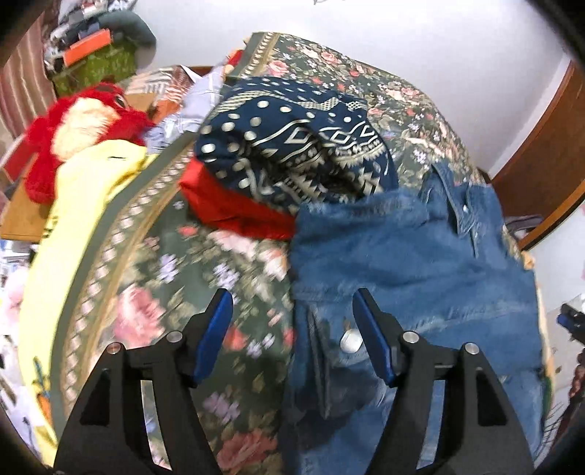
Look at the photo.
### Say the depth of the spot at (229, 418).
5.0 in

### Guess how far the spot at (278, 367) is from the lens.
7.1 in

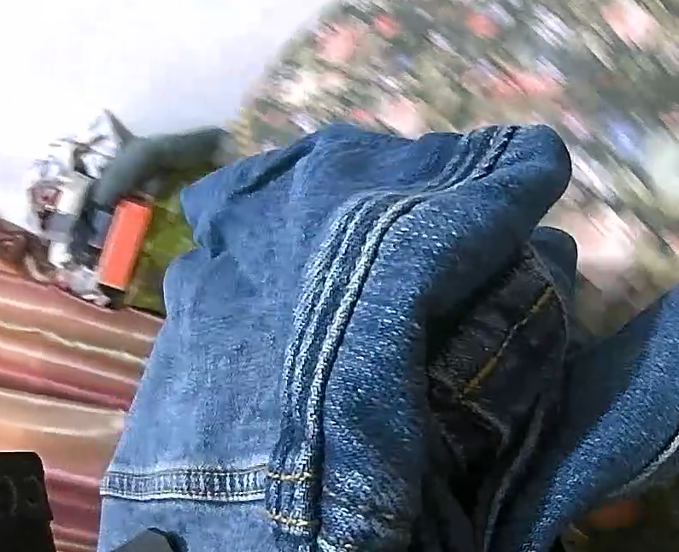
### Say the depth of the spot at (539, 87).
12.7 in

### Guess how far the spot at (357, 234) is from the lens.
3.4 in

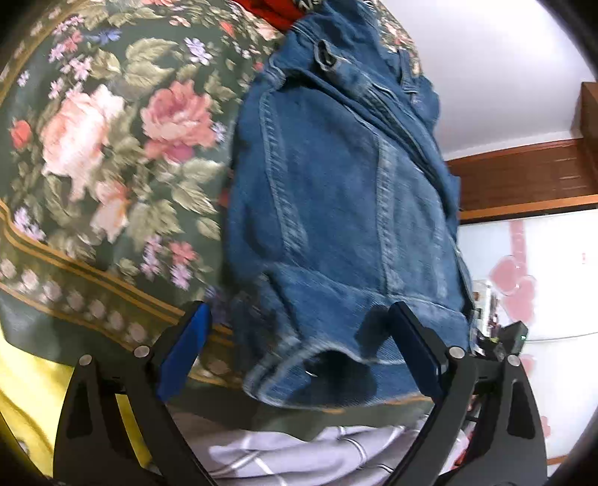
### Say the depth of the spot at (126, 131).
4.1 in

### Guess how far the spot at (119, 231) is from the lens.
4.6 in

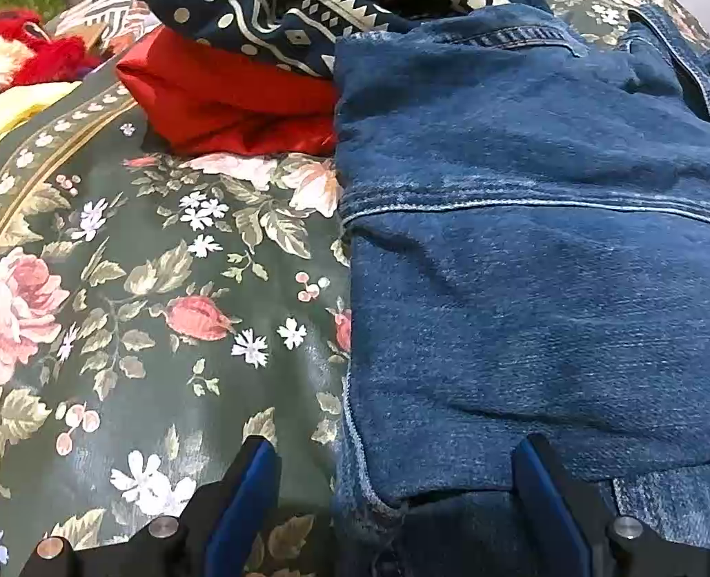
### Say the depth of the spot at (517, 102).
6.2 in

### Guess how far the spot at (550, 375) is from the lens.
4.0 in

